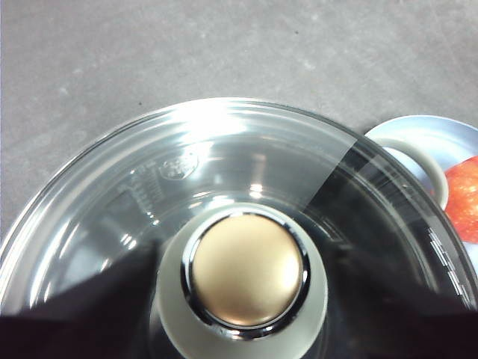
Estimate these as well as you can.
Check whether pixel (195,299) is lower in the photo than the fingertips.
yes
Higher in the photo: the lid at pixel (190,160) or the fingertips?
the lid at pixel (190,160)
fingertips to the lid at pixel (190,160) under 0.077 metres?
no
